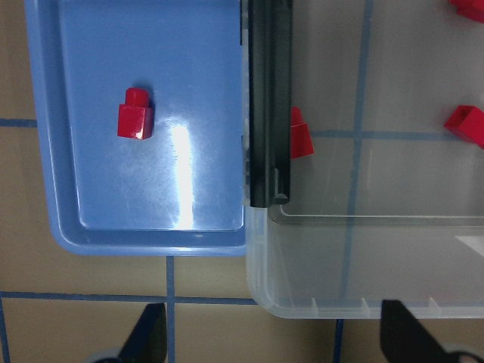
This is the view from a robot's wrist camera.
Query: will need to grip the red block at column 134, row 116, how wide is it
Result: Roughly 1.6 inches.
